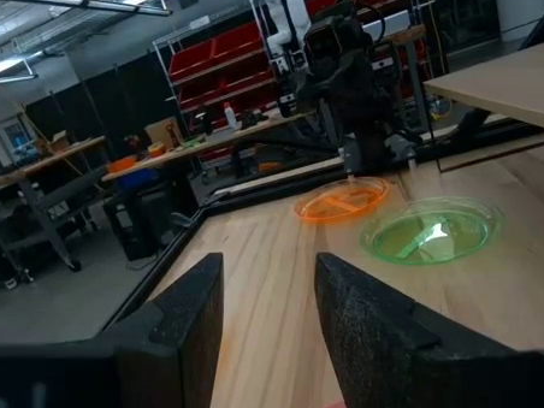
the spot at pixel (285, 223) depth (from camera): 2.2 feet
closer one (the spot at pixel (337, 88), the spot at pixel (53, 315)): the spot at pixel (337, 88)
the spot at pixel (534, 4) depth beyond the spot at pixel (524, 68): 11.3 feet
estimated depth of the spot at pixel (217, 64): 11.9 feet
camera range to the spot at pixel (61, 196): 10.9 feet
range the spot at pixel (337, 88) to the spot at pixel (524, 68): 0.7 feet
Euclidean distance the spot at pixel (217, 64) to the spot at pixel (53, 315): 8.4 feet
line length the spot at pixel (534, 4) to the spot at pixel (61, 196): 15.7 feet
